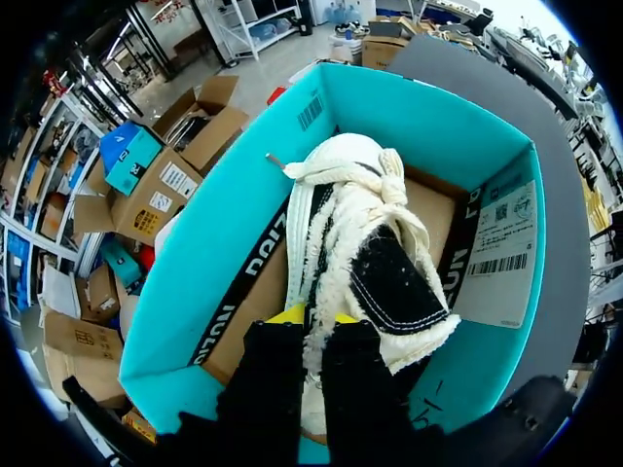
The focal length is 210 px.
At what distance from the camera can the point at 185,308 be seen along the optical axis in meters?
0.132

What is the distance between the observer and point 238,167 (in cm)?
13.4

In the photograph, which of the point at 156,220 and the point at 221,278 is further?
the point at 156,220

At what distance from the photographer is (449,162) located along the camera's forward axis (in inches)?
7.31

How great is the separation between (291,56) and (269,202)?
2651 mm

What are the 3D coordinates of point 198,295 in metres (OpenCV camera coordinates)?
(-0.093, 0.054, 0.142)

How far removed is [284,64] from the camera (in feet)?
5.816

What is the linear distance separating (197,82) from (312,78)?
322.7 cm

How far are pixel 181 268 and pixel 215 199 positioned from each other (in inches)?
2.09

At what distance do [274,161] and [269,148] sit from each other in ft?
0.039

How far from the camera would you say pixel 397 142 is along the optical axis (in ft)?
0.673

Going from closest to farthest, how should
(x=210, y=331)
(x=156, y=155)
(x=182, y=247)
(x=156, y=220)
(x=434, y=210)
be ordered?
(x=182, y=247)
(x=210, y=331)
(x=434, y=210)
(x=156, y=155)
(x=156, y=220)

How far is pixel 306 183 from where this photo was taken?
6.48 inches

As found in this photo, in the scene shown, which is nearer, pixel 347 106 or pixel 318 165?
pixel 318 165

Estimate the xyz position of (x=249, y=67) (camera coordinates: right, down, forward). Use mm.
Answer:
(-807, -2040, 1917)

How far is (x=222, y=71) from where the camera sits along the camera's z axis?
2074 millimetres

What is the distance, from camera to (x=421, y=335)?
99 millimetres

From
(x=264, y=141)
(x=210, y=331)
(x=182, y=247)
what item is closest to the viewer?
(x=182, y=247)

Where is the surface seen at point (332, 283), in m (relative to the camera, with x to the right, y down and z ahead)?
(0.012, 0.034, 0.125)

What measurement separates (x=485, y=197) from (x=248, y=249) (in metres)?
0.258

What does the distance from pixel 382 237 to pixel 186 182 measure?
1.112 meters

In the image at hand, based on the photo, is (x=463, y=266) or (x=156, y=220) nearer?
(x=463, y=266)

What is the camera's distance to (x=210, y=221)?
13.0 cm
